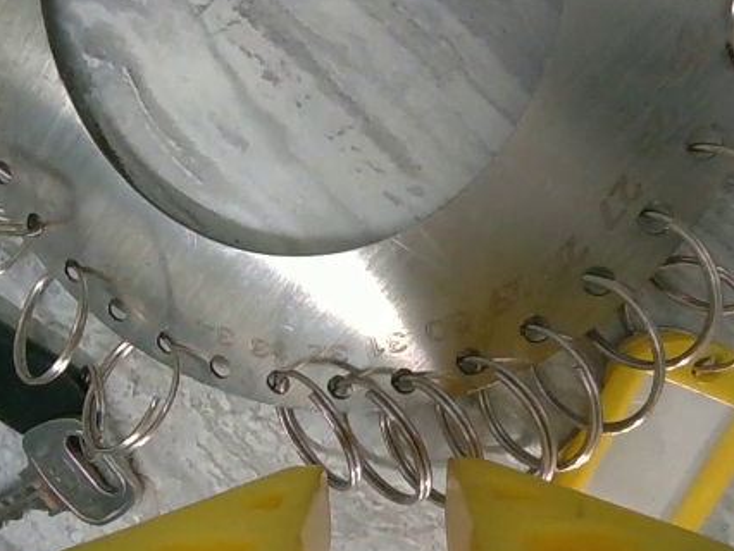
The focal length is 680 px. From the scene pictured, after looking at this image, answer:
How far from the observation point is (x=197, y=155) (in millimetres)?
116

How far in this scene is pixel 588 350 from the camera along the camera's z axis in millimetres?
101

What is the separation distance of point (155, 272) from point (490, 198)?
63 mm

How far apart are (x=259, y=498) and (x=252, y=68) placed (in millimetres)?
66

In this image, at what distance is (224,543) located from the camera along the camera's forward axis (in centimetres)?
7.3

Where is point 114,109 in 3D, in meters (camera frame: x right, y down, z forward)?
(-0.045, -0.030, 0.119)

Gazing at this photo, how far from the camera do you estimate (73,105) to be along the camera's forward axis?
0.12 meters

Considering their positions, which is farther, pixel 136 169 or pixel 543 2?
pixel 136 169

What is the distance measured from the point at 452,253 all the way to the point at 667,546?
0.05 metres

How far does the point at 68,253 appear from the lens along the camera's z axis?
5.07 inches

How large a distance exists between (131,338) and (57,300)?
19 mm

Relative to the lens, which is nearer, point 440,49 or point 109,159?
point 440,49

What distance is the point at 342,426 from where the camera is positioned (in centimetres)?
11.7

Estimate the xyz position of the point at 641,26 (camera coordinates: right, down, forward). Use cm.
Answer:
(3.7, -3.3, 8.7)

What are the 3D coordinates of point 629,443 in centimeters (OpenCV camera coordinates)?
(4.1, 2.6, 10.4)

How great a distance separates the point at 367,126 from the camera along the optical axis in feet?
0.34

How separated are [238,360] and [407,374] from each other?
0.103ft

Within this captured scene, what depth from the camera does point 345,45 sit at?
10.3cm

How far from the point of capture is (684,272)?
3.74 inches
